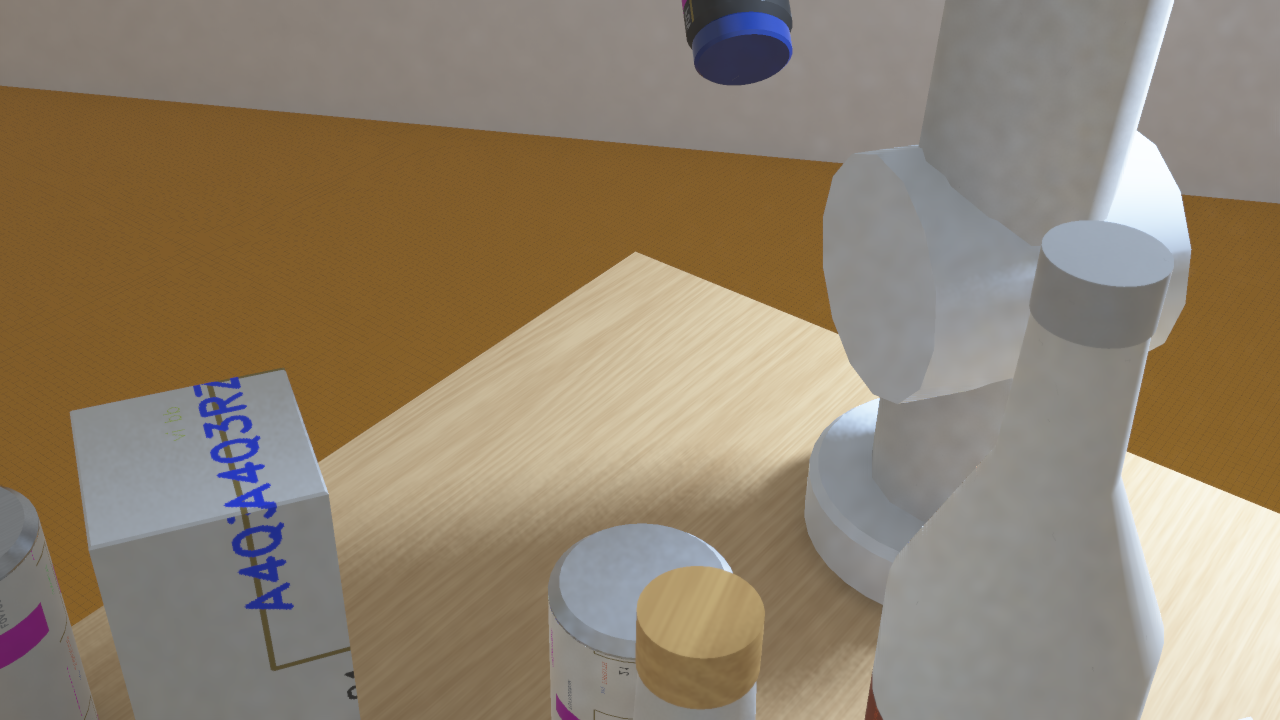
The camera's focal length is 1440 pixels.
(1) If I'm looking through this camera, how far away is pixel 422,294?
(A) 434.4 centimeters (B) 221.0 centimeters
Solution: (B) 221.0 centimeters
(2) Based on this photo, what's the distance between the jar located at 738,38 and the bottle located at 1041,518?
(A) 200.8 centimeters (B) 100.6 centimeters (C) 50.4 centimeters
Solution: (C) 50.4 centimeters
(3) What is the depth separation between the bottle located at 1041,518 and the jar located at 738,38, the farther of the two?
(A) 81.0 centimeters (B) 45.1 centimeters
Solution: (B) 45.1 centimeters
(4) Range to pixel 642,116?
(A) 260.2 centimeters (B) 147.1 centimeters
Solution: (A) 260.2 centimeters
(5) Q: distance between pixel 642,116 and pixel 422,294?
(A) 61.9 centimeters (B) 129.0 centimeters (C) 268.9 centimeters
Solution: (A) 61.9 centimeters
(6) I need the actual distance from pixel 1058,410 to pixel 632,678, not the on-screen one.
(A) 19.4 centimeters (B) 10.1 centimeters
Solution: (A) 19.4 centimeters
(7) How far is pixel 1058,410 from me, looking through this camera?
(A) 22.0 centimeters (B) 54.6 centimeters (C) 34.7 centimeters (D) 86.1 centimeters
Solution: (C) 34.7 centimeters
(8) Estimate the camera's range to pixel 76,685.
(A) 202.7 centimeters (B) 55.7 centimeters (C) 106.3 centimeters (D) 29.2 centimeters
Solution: (B) 55.7 centimeters
